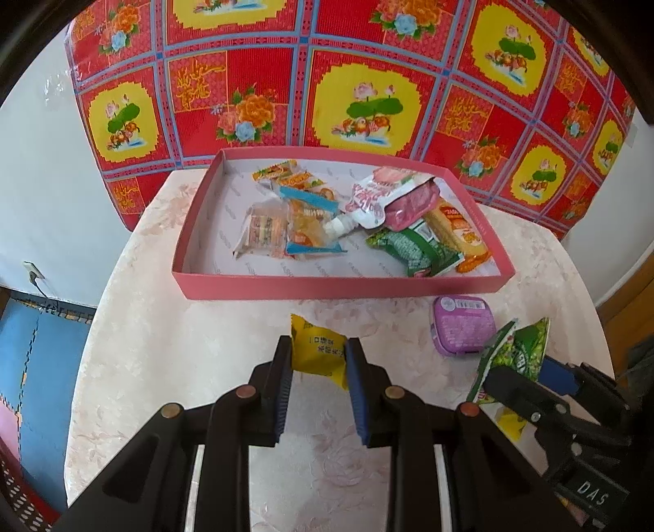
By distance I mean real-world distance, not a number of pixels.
[INFO] the spot at pixel (377, 375) ↔ the spot at pixel (413, 188) distance: 14.0 centimeters
[INFO] depth at the spot at pixel (277, 125): 23.1 centimeters
[INFO] nearer of the spot at pixel (300, 379) and the spot at pixel (413, 188): The spot at pixel (300, 379)
[INFO] farther object (the spot at pixel (377, 375) | the spot at pixel (290, 138)): The spot at pixel (290, 138)
[INFO] the spot at pixel (137, 293) or the spot at pixel (526, 215) in front: The spot at pixel (137, 293)
